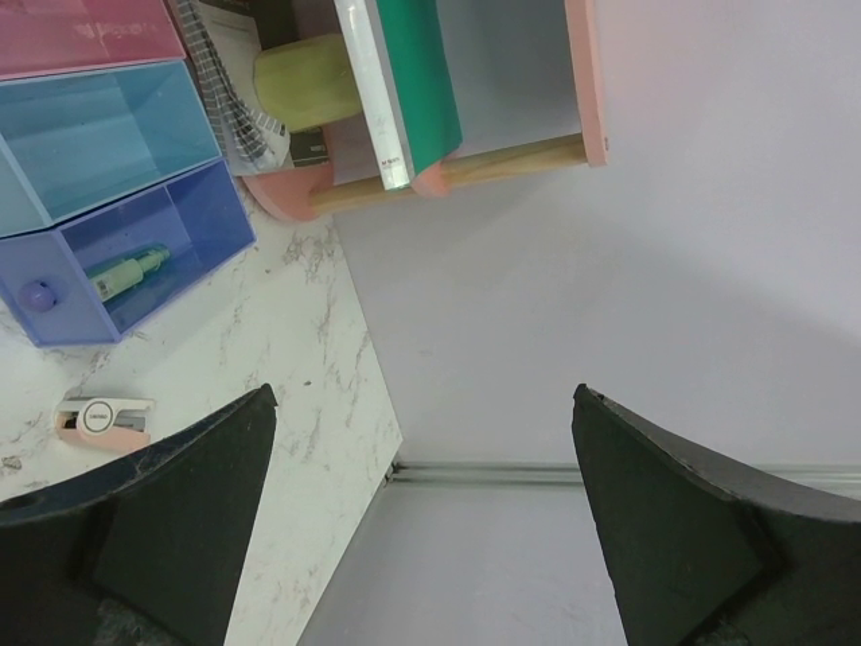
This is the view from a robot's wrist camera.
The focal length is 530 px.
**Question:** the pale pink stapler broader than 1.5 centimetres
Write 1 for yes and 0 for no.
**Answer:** 1

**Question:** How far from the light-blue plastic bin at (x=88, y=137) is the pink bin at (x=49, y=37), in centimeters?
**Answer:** About 6.9 centimetres, straight-line.

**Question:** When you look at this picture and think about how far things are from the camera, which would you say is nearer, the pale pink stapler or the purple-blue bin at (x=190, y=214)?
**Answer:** The closer one is the pale pink stapler.

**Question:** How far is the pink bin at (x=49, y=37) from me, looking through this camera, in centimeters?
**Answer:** It's roughly 37.1 centimetres from the lens.

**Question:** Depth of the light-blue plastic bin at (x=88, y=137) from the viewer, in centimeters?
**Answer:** Approximately 38.9 centimetres.

